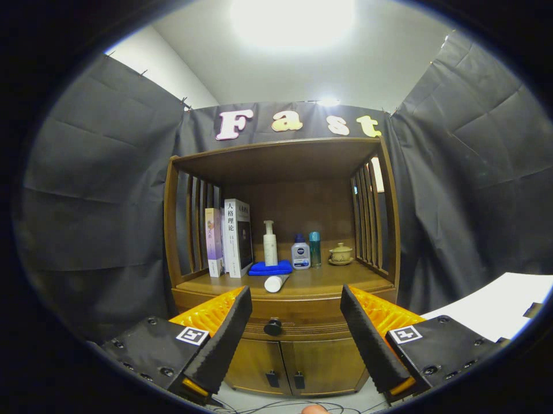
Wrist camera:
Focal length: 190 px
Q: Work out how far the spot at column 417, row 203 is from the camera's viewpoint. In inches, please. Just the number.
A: 38.0
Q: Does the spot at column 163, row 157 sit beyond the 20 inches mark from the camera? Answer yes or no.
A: yes
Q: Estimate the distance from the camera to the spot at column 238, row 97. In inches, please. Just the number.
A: 106.7
